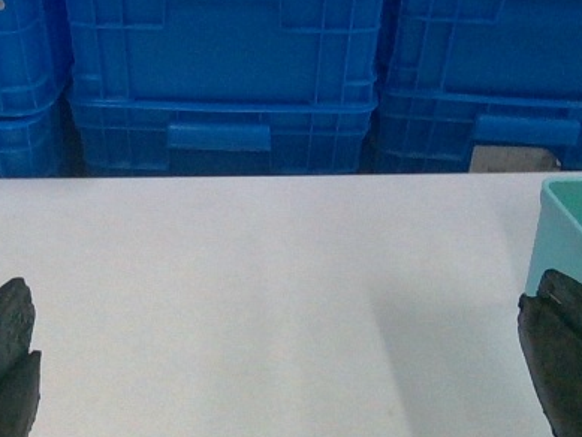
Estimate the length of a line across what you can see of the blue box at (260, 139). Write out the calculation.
Real size ≈ 29.3 cm
Opposite edges: (80, 134), (361, 143)
Apparent size = √((361 - 80)² + (143 - 134)²) = 281 px
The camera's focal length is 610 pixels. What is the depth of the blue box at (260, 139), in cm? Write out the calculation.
Depth = focal length × real size / apparent size = 610 × 29.3 / 281 = 63.6 cm
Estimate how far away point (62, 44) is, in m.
0.60
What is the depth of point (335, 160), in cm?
64.2
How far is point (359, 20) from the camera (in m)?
0.56
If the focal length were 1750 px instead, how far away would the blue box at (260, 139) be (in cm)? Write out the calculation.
Depth = focal length × real size / apparent size = 1750 × 29.3 / 281 = 182.5 cm
